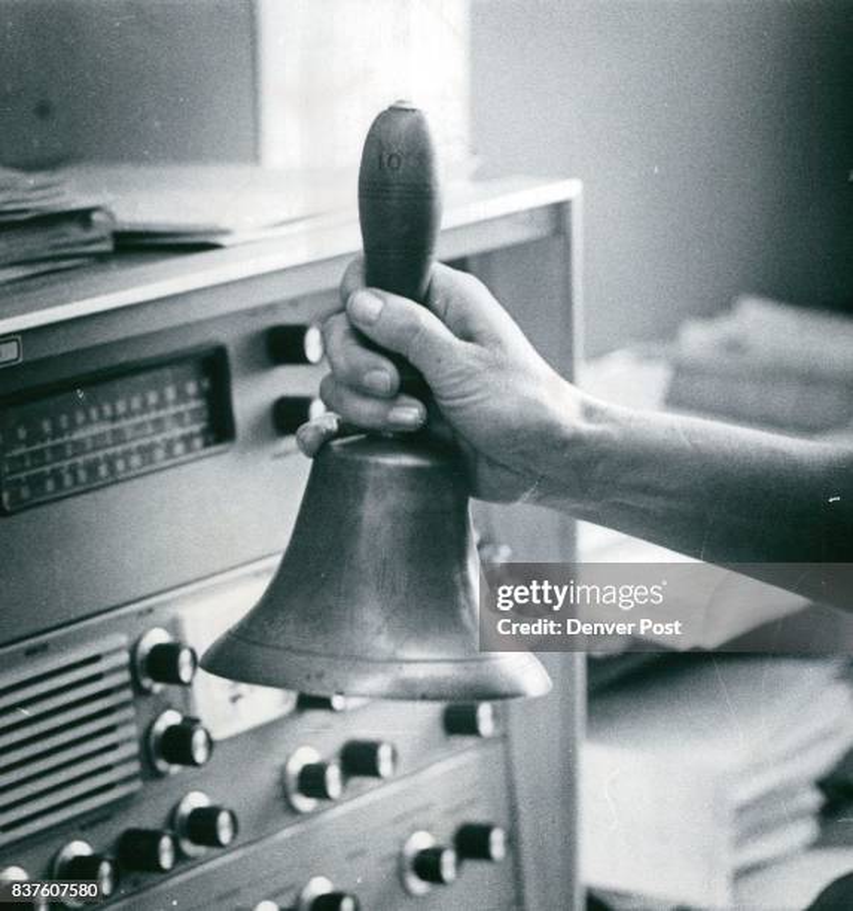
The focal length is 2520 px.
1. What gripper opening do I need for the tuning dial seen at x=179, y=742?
Best guess: 30mm.
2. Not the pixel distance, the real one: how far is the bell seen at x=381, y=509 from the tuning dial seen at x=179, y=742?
It comes to 279mm.
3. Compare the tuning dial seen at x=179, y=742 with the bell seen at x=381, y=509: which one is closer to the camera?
The bell is closer to the camera.
